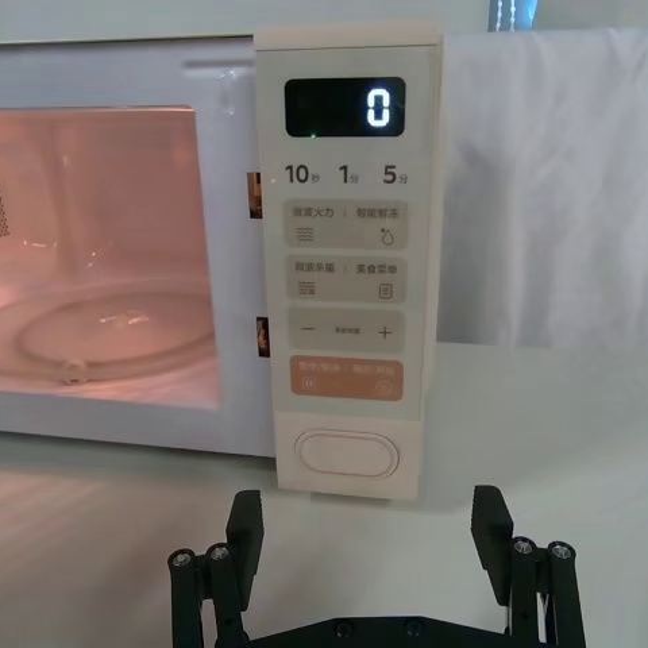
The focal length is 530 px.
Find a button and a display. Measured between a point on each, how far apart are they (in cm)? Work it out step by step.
Button: at (346, 455), depth ~ 29.2 cm
Display: at (343, 108), depth ~ 23.0 cm
Offset across the image ~ 16.5 cm
Depth offset = 29.2 - 23.0 = 6.2 cm
Distance = sqrt(offset across the image**2 + depth offset**2) = sqrt(16.5**2 + 6.2**2) = 17.6 cm
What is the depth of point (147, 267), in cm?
58.8
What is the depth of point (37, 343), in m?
0.414
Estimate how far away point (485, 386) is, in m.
0.456
